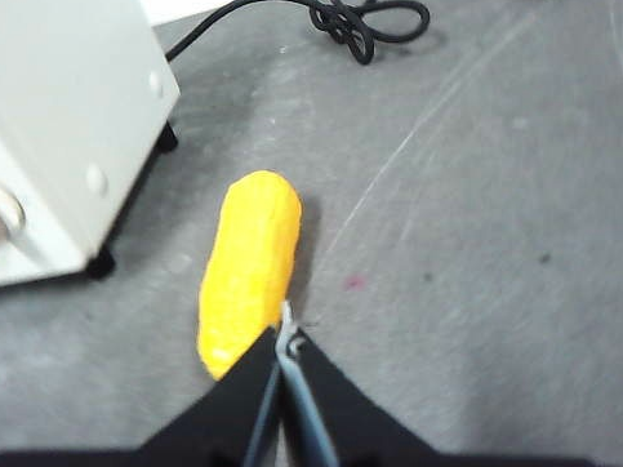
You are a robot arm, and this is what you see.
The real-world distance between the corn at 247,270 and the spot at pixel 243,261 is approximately 0.6 cm.
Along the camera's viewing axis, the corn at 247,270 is 27.2 cm out.
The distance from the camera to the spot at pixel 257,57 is 56.5 cm.
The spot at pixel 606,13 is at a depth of 43.0 cm.
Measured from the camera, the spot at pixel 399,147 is 37.7 cm away.
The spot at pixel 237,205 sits 30.8 cm from the camera.
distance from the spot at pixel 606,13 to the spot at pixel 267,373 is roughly 43.5 cm
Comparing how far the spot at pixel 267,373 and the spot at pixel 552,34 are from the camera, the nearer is the spot at pixel 267,373.
